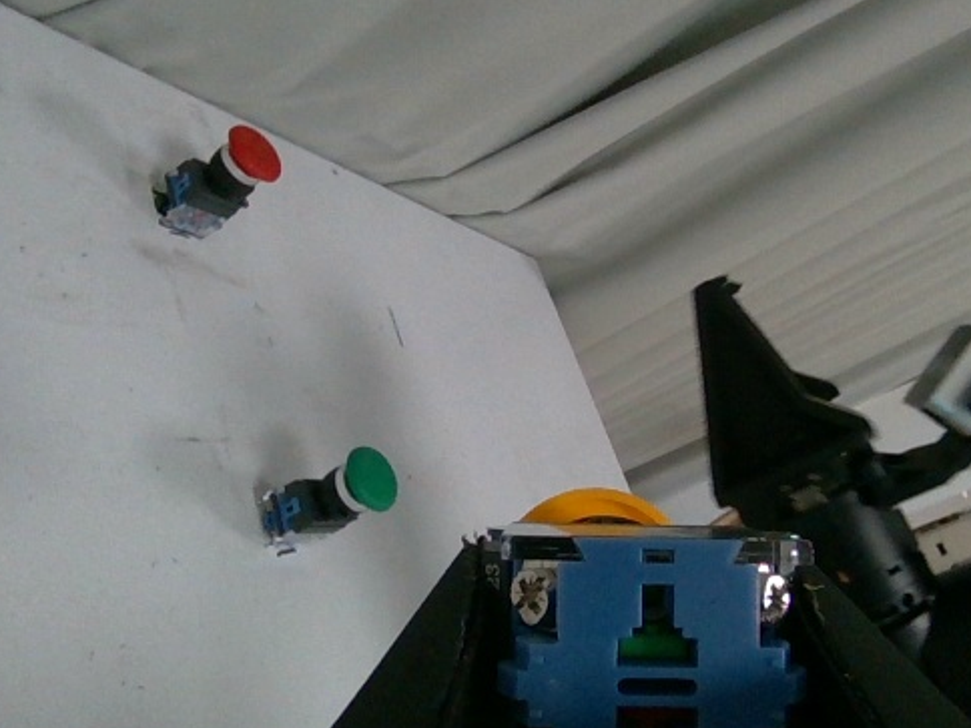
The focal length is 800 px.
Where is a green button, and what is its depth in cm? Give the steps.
Location: (370, 474)
Edge pixels: (349, 457), (393, 501)
Size in pixels = √((393 - 349)² + (501 - 457)²) = 62 px
Real size ≈ 3.6 cm
Distance = focal length × real size / size in pixels = 800 × 3.6 / 62 = 46.5 cm
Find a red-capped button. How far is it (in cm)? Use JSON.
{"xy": [253, 153], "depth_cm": 47.2}
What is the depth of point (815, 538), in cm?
25.3
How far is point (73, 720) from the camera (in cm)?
31.7
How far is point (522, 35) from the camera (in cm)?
60.5
